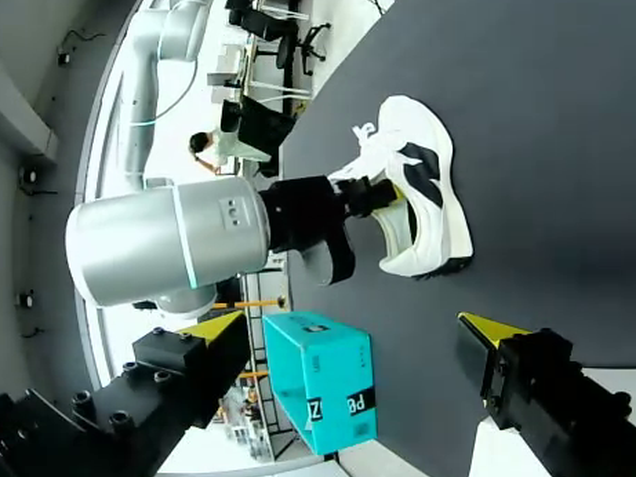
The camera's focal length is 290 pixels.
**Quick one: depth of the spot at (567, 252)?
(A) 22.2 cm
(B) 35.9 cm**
A

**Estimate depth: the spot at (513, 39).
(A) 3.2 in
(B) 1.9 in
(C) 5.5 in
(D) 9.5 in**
D

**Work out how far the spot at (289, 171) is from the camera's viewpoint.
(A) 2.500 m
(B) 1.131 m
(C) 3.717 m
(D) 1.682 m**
B

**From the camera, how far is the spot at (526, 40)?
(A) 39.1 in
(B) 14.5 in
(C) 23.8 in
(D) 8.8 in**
D

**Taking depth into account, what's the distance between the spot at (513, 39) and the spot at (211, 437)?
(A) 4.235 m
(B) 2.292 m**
A

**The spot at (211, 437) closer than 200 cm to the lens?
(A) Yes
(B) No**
B

